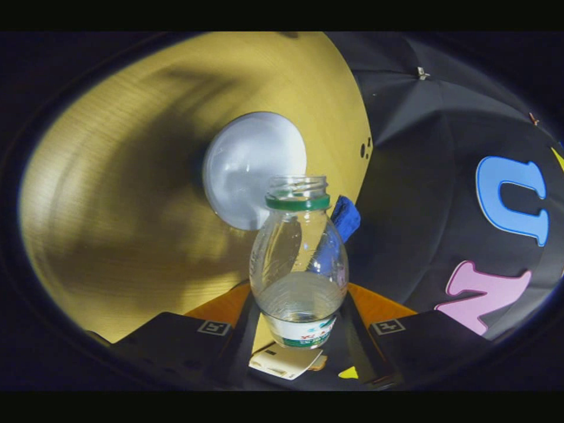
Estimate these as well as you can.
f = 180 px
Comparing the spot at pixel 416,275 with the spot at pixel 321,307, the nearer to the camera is the spot at pixel 321,307.
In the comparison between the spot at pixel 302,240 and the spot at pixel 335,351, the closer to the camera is the spot at pixel 302,240.
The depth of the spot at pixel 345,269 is 10 centimetres.
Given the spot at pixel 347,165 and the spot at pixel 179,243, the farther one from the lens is the spot at pixel 347,165.
